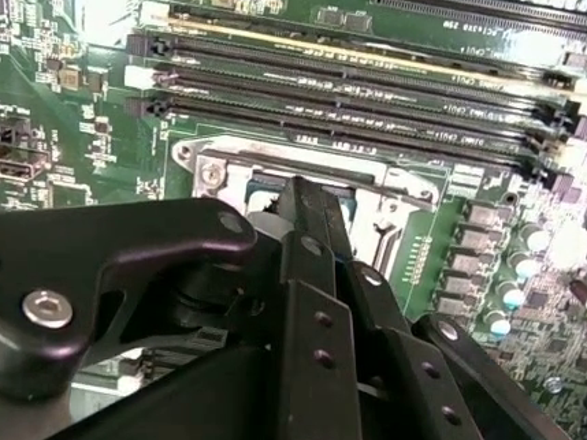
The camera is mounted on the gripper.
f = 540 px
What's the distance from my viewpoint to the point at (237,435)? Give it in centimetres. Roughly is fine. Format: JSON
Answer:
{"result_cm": 7}
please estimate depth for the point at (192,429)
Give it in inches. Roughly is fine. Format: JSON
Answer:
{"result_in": 3}
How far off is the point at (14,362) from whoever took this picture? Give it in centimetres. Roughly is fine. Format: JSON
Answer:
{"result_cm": 7}
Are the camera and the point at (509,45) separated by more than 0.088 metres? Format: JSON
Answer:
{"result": true}
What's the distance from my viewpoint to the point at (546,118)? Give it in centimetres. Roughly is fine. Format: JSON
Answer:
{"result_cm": 19}
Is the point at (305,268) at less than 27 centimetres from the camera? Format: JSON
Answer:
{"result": true}
